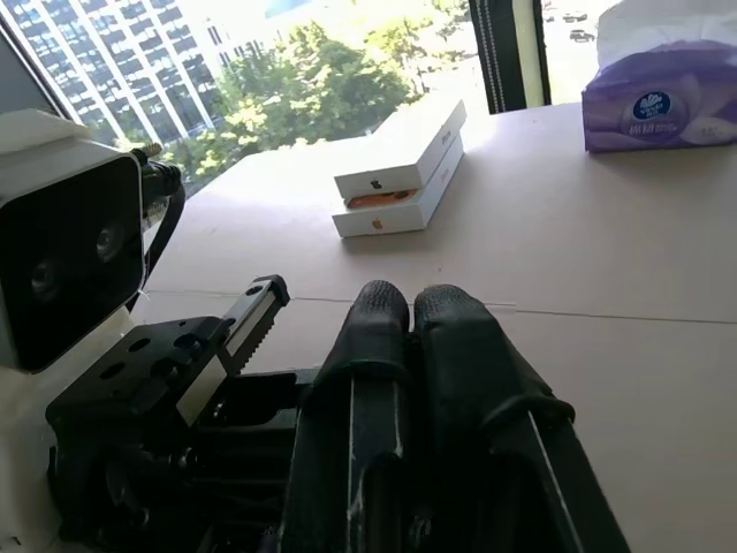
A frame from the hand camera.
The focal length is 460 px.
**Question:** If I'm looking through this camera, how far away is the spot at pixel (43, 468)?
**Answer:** About 10.3 cm

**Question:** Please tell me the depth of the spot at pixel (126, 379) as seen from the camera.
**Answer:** About 10.7 cm

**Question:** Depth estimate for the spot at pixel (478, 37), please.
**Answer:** About 65.9 cm

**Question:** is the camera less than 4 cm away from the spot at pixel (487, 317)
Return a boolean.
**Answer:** False

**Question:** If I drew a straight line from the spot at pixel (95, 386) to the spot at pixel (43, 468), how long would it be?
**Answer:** About 2.1 cm

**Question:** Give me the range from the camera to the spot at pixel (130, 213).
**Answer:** About 10.9 cm

